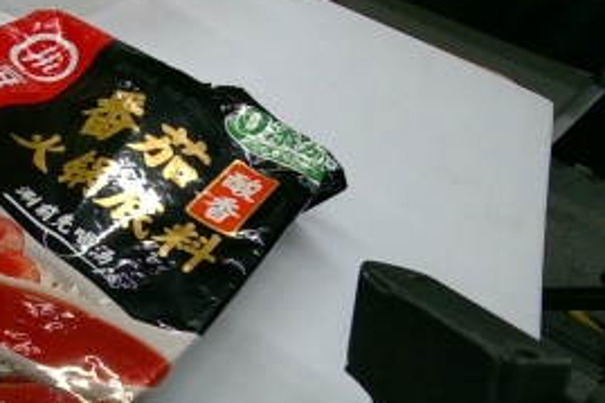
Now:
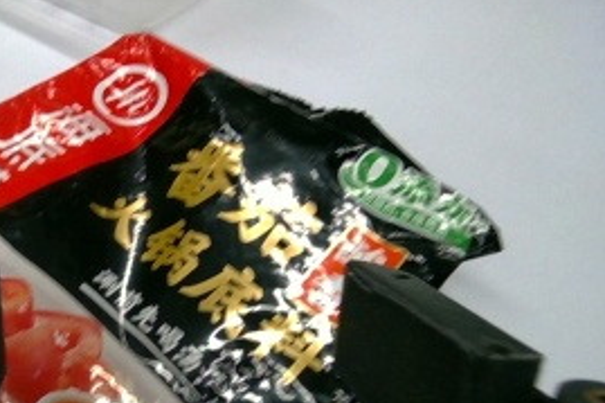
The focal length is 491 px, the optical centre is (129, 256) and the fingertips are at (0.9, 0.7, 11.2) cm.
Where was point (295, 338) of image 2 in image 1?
[192, 241]
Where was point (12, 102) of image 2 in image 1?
out of view
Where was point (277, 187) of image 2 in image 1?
[175, 129]
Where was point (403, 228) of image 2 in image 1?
[275, 164]
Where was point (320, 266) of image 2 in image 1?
[211, 190]
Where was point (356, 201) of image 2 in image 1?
[238, 143]
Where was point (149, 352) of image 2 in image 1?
[67, 248]
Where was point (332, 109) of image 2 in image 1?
[218, 85]
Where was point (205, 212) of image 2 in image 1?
[114, 144]
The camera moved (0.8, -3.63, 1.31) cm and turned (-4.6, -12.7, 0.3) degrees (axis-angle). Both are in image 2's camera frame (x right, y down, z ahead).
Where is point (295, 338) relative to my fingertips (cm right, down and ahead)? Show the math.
In image 1: (192, 241)
Lens distortion: small
Corrected for the turn = (192, 241) rotated by (4.6, 12.7, -0.3) degrees = (308, 199)
Parallax in y = 199 - 338 = -139 px
Pixels from centre = 199 - 256 = -57 px
Depth = (focal length * move down - pixels from centre * move ahead) / parallax = (491 * (-3.63) - (-57) * 1.31) / (-139) = (-1782.33 - (-74.67)) / (-139) = -1707.66 / (-139) = 12.3 cm
Right of the camera = (x - centre x) * depth / focal length = (295 - 129) * 12.3 / 491 = 4.2 cm
Down from the camera = (y - centre y) * depth / focal length = (338 - 256) * 12.3 / 491 = 2.1 cm
From the fingertips = (right, down, depth) - fingertips = (4.2, 2.1, 12.3) - (0.9, 0.7, 11.2) = (3.3, 1.4, 1.1) cm
Between the fingers? maybe
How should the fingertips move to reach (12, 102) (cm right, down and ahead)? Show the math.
In image 1: out of view, so can't triangulate
Estimated depth ~ 16.6 cm
Right of the camera = (x - centre x) * depth / focal length = (12 - 129) * 16.6 / 491 = -4.0 cm
Down from the camera = (y - centre y) * depth / focal length = (102 - 256) * 16.6 / 491 = -5.2 cm
From the fingertips = (right, down, depth) - fingertips = (-4.0, -5.2, 16.6) - (0.9, 0.7, 11.2) = (-4.9, -5.9, 5.4) cm
Between the fingers? no
